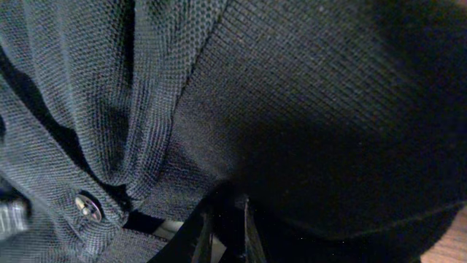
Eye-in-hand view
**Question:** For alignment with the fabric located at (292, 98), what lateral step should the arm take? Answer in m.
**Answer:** 0.018 to the right

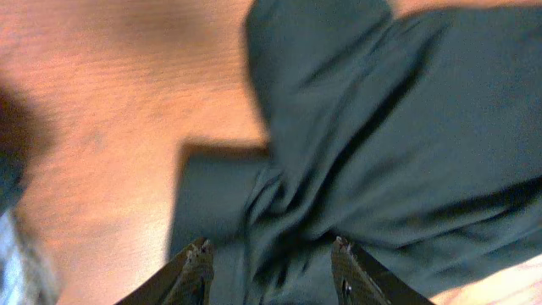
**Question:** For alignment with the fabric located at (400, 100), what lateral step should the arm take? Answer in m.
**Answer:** 0.136 to the right

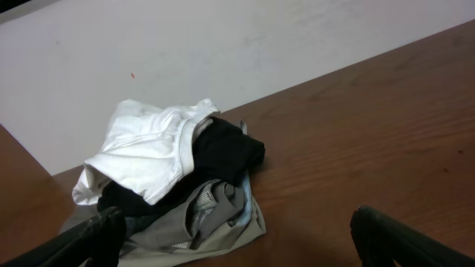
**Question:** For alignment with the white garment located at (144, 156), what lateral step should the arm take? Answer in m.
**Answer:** 0.111 to the left

